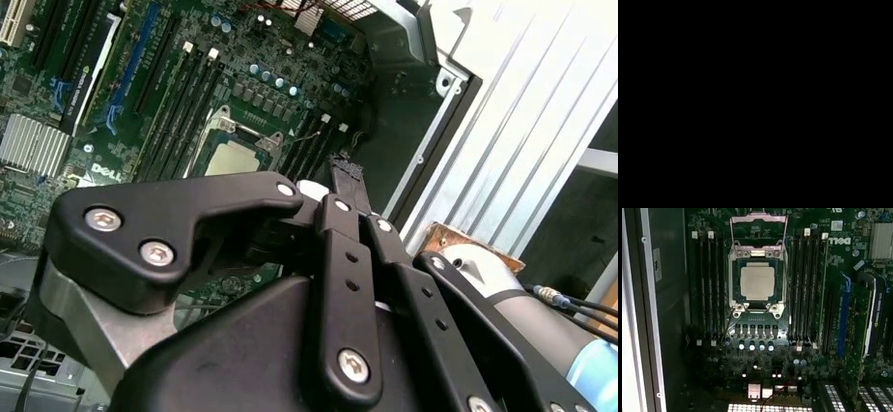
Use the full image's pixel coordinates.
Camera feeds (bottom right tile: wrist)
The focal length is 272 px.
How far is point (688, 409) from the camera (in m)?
0.317
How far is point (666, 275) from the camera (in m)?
0.282
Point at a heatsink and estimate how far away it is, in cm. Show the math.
Location: (892, 240)
Opposite edges: (891, 222), (891, 259)
Size in the image = 259 − 222 = 37 px
Physical size ≈ 4.2 cm
Depth = focal length × physical size ÷ size in the image = 272 × 4.2 ÷ 37 = 30.9 cm
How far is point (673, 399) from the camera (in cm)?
30.8
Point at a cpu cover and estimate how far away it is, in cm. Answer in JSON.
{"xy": [759, 230], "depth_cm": 33.8}
